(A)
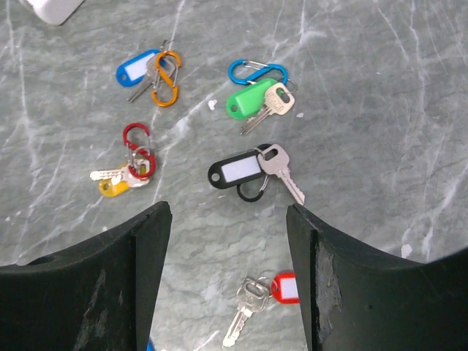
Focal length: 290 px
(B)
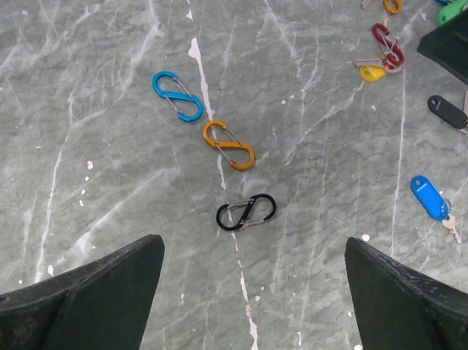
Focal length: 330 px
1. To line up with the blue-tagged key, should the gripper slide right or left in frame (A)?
left
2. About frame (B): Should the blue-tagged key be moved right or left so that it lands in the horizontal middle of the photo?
left
